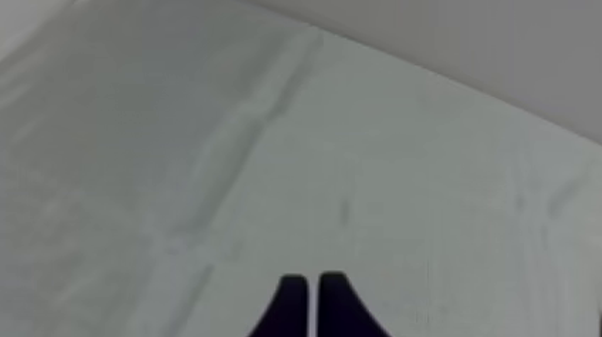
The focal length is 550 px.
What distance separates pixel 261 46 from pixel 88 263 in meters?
0.325

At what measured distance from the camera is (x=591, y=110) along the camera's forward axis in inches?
23.50

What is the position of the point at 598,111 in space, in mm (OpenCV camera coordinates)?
(361, -68, 595)

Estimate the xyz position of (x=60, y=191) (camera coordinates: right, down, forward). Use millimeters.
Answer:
(-168, 16, 359)

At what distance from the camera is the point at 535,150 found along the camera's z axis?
55.4 centimetres

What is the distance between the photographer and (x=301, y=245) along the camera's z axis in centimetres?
37.5

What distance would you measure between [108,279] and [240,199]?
0.118 metres

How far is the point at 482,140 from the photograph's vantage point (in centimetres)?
53.8

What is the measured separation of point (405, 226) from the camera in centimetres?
41.4

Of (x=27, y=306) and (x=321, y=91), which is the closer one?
(x=27, y=306)

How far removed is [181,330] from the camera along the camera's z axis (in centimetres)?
30.1

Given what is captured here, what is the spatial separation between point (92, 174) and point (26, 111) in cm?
9.6

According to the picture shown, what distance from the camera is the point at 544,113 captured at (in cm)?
61.4

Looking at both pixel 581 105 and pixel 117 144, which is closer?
pixel 117 144

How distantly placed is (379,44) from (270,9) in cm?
13.7

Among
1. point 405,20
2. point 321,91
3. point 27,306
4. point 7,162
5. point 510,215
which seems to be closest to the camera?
point 27,306

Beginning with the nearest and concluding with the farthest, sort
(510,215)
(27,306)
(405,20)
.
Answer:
(27,306), (510,215), (405,20)

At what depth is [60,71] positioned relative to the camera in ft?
1.505

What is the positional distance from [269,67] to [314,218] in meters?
0.201

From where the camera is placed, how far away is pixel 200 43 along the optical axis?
54.8 centimetres

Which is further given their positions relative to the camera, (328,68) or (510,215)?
(328,68)

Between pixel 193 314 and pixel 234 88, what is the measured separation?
24.5 cm

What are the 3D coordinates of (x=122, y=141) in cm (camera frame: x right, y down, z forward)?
(-13.9, -2.1, 41.4)
